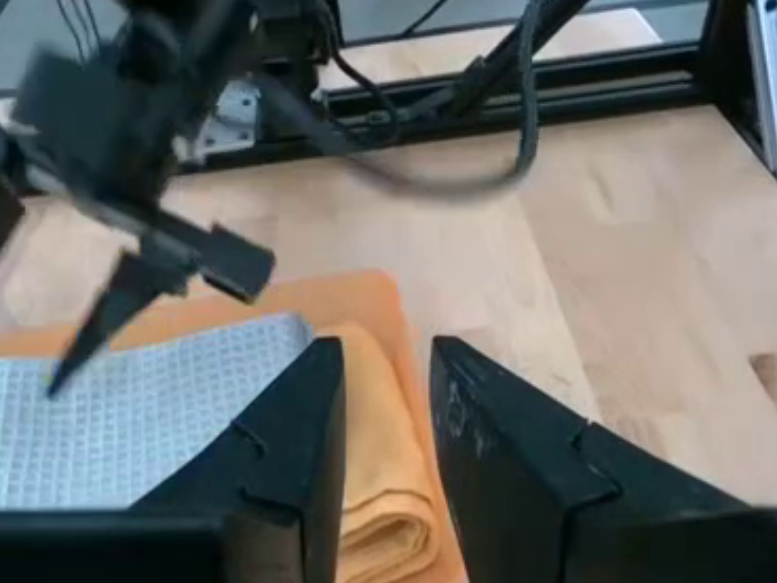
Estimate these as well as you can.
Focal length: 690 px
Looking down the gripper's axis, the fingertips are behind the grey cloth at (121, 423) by 19 centimeters.
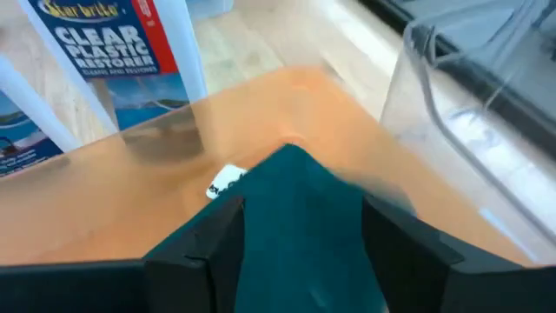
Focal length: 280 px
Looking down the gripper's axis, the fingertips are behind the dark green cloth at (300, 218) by 8 centimeters.
